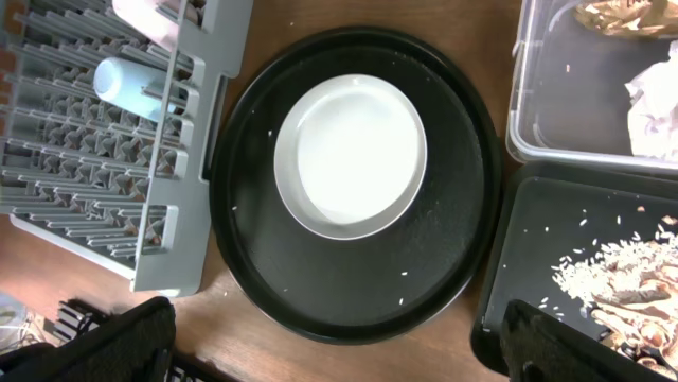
Question: Determine, in the wrist camera frame, whether the TCP must shift up or down to point straight at the white napkin @ (653, 86). Answer in a sentence.
Answer: Aiming the end effector at the white napkin @ (653, 86) requires, in the camera image, a move up.

Question: side-to-side offset of the white napkin @ (653, 86) from fingertips
Roughly is fine. Answer in a sentence.
Answer: To be in line with the white napkin @ (653, 86), the fingertips should slide 245 millimeters to the right.

Question: What's the range from the camera to the white napkin @ (653, 86)? Roughly is fine. Answer in a sentence.
Answer: Measured from the camera, the white napkin @ (653, 86) is 265 millimeters away.

